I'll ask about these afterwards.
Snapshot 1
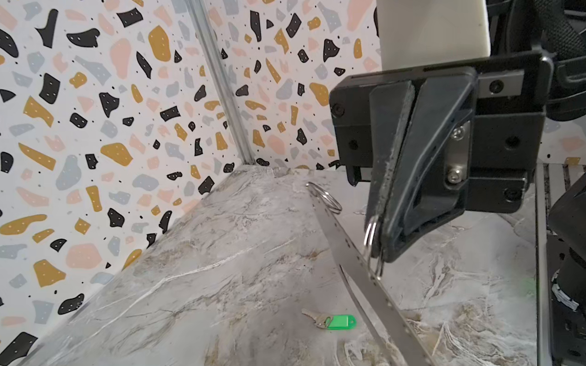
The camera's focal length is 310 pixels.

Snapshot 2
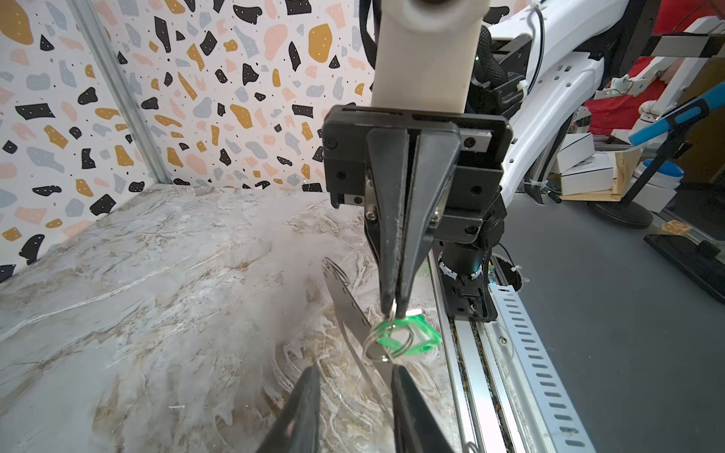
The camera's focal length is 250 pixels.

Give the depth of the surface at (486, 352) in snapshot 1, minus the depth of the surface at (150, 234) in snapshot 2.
-178 mm
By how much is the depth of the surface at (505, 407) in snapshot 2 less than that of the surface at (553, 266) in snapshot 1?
126 mm
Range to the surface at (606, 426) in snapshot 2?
270 mm
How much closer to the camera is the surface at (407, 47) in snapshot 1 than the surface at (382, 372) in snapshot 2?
137 mm
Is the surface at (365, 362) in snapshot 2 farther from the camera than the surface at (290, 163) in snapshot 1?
No
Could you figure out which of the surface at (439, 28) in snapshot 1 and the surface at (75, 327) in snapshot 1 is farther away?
The surface at (75, 327) in snapshot 1
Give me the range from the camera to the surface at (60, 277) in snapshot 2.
430 mm
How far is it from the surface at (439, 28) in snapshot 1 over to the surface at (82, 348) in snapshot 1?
622 mm
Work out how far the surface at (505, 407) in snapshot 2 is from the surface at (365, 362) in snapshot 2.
161 mm
